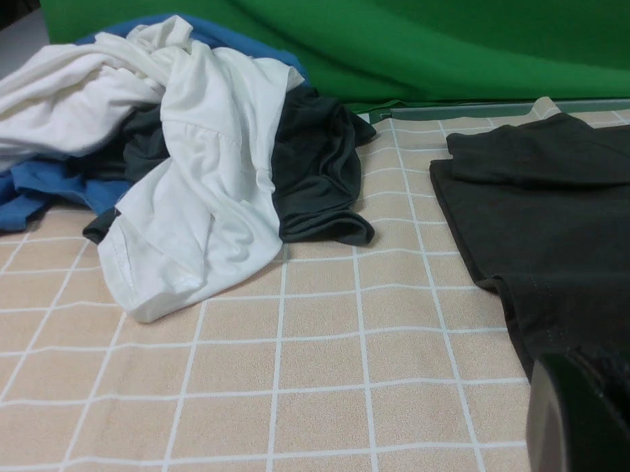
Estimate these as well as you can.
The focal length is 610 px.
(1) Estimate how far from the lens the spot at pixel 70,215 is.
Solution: 49.8 centimetres from the camera.
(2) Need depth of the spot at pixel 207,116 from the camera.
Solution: Maybe 47.3 centimetres.
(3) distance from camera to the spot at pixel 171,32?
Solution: The spot at pixel 171,32 sits about 55.3 centimetres away.
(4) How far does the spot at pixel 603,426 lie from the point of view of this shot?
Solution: Depth: 8.8 centimetres.
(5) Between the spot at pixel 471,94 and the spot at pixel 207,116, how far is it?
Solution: roughly 29.6 centimetres
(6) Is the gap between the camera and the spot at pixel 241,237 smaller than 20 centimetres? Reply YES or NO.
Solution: NO
